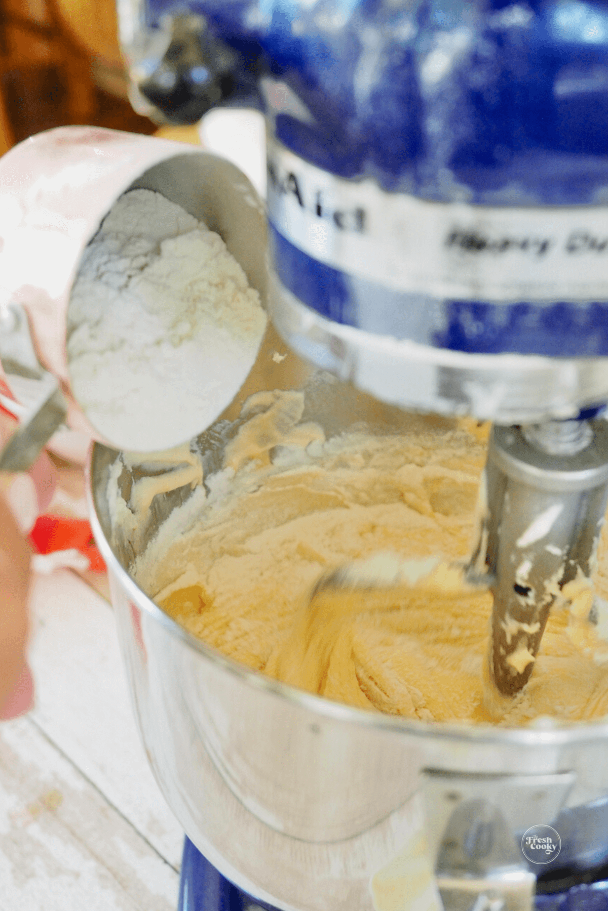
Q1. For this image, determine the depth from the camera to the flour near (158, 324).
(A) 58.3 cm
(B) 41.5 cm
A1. B

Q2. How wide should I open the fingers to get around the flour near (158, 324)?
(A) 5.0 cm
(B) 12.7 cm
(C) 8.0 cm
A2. C

